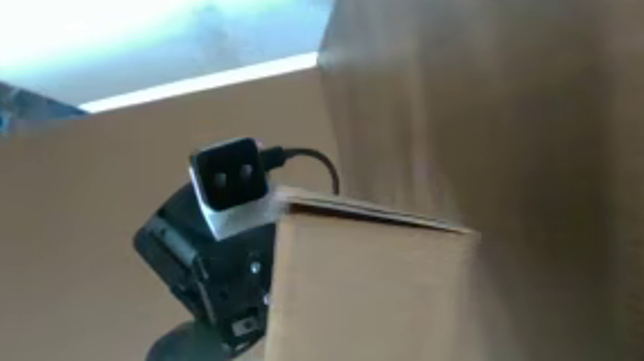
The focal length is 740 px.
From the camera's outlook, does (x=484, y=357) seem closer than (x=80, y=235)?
Yes

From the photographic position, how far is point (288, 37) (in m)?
0.855

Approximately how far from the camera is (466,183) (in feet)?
1.191

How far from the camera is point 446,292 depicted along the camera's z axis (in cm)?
14.7

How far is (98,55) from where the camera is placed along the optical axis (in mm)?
742

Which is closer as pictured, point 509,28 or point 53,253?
point 509,28

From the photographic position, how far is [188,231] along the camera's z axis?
1.784ft

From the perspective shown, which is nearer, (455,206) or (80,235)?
(455,206)

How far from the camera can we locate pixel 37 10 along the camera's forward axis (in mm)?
556

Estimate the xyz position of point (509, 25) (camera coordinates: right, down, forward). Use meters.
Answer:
(0.066, -0.054, 0.256)

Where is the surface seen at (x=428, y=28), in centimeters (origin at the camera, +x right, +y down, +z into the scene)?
(5.3, -7.6, 36.9)

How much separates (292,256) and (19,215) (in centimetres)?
93.2

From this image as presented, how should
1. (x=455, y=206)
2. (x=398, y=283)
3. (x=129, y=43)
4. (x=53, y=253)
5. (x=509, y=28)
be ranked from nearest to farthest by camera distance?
(x=398, y=283), (x=509, y=28), (x=455, y=206), (x=129, y=43), (x=53, y=253)

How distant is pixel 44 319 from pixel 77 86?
0.329 metres

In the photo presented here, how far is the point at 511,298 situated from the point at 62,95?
719 mm

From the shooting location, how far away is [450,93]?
356mm

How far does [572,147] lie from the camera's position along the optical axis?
0.225 metres

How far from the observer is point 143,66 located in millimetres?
841

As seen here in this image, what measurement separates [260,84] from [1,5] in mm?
513

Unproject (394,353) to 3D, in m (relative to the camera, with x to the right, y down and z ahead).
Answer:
(0.015, 0.035, 0.147)

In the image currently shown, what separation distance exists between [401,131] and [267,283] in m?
0.141

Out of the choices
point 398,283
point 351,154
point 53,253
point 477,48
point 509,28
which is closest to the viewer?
point 398,283

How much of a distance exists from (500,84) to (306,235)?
0.159 m
